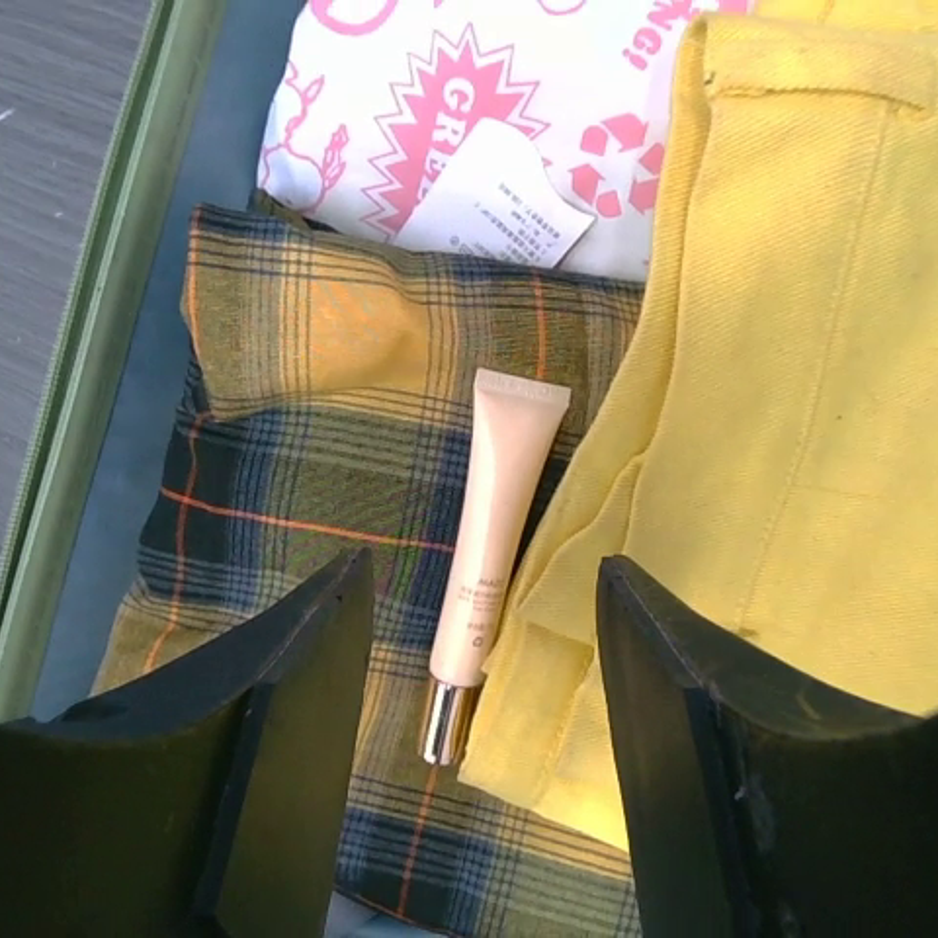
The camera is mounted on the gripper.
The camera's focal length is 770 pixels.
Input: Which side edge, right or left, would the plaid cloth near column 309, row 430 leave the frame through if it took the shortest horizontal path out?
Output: left
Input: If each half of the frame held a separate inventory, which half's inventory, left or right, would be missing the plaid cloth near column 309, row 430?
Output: right
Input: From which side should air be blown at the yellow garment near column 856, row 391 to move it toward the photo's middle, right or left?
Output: right
